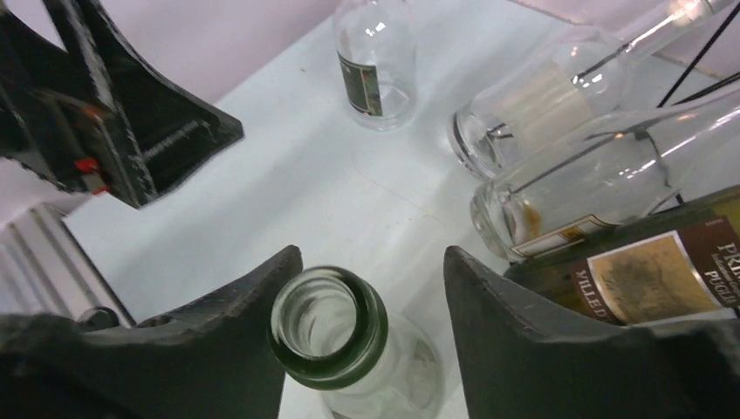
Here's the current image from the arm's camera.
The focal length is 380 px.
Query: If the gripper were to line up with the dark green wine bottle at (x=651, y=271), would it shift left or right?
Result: That's right.
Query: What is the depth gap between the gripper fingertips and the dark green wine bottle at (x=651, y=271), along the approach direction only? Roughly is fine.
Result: Roughly 0.04m ahead of the tips.
